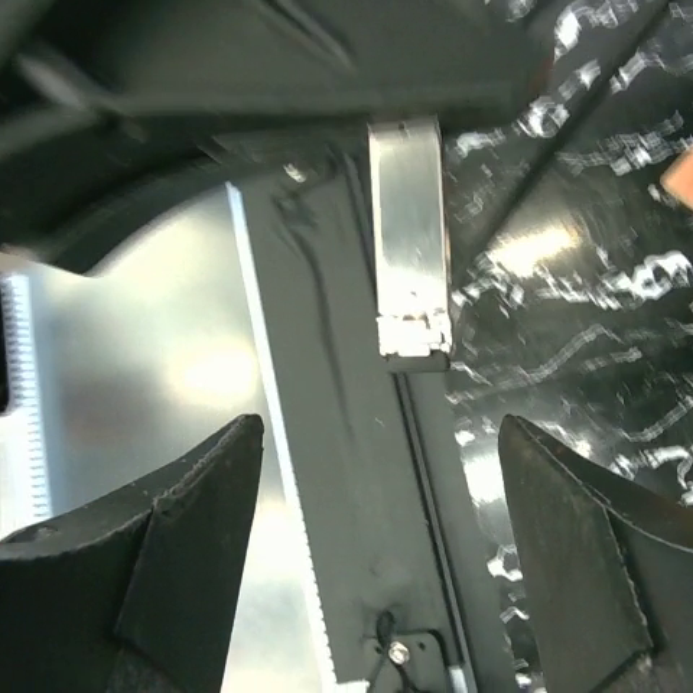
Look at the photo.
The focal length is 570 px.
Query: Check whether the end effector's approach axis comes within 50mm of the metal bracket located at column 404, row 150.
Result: no
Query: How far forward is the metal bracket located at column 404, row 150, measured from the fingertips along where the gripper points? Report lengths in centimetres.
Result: about 2.0cm
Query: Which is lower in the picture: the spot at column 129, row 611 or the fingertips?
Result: the spot at column 129, row 611
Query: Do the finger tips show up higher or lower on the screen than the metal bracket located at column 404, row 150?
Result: lower
